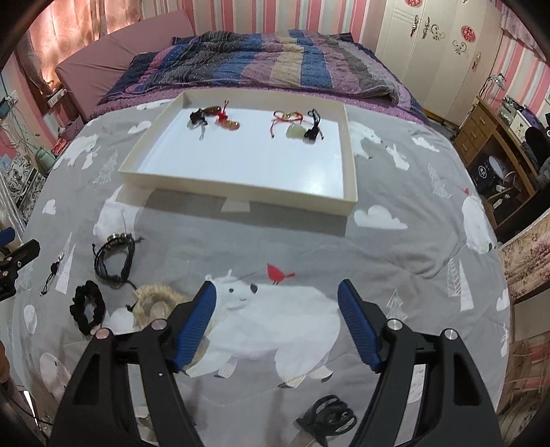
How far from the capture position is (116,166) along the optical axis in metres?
0.288

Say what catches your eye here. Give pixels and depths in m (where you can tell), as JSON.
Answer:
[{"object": "striped quilt", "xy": [258, 58], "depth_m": 1.054}, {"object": "black hair clip", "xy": [328, 418]}, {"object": "wooden desk", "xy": [498, 138]}, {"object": "red string bracelet", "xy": [287, 119]}, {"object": "white tray", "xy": [237, 187], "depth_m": 0.238}, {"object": "black cord bracelet", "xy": [113, 263]}]

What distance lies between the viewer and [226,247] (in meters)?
0.231

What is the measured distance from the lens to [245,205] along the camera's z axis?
0.258m

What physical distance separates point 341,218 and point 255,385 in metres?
0.214

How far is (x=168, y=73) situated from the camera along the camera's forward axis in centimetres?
95.7

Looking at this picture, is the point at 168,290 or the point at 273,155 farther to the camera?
the point at 273,155

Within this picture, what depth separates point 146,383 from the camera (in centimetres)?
3.9

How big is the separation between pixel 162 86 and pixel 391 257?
1.403 metres

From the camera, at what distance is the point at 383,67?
118.1 centimetres

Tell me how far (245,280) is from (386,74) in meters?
1.664

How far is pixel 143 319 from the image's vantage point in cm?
17.4

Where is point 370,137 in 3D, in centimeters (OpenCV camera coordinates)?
(17.2, -16.1, 33.5)

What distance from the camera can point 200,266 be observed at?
0.716 ft

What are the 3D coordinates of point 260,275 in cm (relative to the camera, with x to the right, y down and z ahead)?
(-1.6, 5.2, 21.8)

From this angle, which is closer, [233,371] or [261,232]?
[233,371]

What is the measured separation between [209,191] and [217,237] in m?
0.060

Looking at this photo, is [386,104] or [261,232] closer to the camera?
[261,232]
